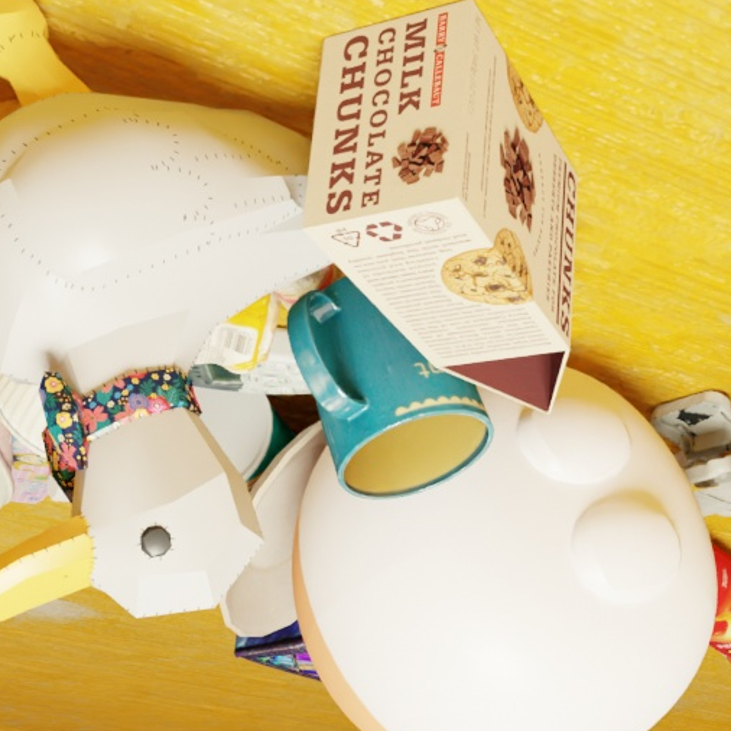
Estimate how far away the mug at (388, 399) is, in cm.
69.4
